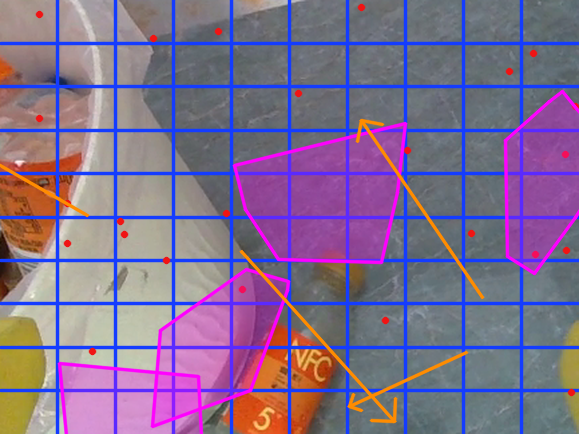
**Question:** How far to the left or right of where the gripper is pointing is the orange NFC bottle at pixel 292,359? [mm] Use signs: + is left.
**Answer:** 7

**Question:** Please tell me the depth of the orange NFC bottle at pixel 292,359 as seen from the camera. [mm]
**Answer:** 369

